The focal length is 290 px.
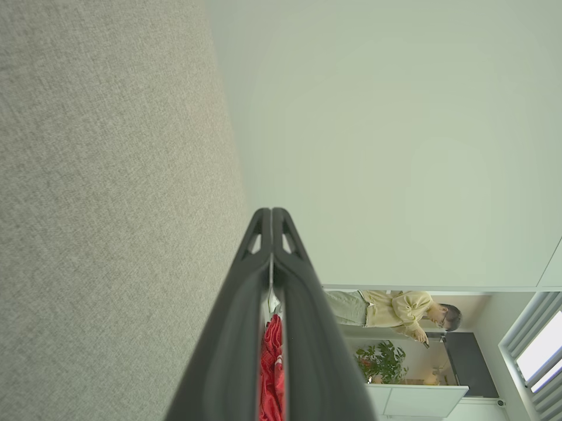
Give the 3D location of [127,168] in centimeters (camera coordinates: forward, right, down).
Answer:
(16.7, -9.4, -2.6)

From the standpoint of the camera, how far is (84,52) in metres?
0.133

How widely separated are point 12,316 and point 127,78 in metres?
0.139

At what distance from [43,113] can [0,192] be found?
0.039 meters

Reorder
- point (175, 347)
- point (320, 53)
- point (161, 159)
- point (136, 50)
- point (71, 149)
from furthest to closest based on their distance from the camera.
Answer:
point (320, 53) > point (175, 347) > point (161, 159) > point (136, 50) > point (71, 149)

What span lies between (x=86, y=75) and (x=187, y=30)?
6.07 inches

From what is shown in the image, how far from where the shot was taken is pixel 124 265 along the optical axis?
167mm

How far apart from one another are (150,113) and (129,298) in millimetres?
124

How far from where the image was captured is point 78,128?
0.132 meters

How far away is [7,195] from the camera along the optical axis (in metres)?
0.105

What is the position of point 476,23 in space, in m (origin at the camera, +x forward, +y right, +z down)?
(0.473, 0.328, -0.313)

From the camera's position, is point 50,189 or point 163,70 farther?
point 163,70

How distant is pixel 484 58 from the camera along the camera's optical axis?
49.5 cm

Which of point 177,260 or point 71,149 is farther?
point 177,260

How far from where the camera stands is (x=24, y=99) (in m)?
0.107

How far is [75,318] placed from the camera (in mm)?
139

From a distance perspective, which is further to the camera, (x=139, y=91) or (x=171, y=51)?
(x=171, y=51)

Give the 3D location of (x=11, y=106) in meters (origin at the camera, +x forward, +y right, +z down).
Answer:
(0.103, -0.110, -0.043)

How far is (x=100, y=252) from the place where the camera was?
15.1cm

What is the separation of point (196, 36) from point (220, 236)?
0.216m

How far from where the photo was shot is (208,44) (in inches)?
12.10

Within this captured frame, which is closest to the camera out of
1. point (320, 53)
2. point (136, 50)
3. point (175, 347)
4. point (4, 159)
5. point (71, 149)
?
point (4, 159)

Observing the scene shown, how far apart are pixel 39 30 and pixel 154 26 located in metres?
0.100
